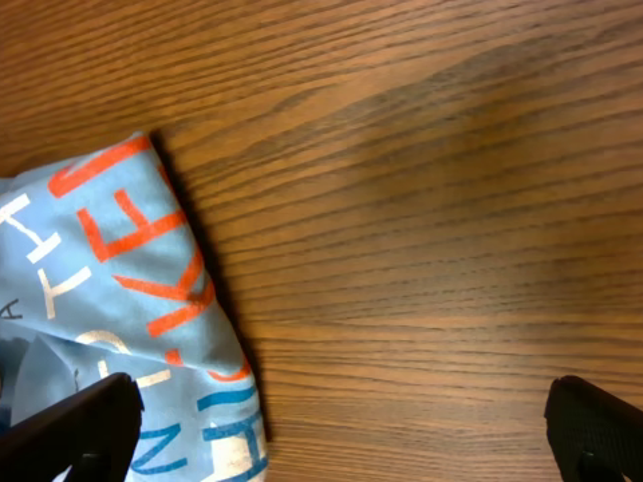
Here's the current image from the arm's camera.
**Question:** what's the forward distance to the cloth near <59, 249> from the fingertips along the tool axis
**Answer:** 12.8 cm.

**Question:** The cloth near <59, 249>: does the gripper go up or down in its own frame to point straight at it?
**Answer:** Down.

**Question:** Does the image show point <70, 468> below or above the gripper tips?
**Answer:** Below.

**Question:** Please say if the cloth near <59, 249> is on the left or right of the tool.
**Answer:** Left.

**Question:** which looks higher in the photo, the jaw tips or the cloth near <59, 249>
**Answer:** The cloth near <59, 249>.

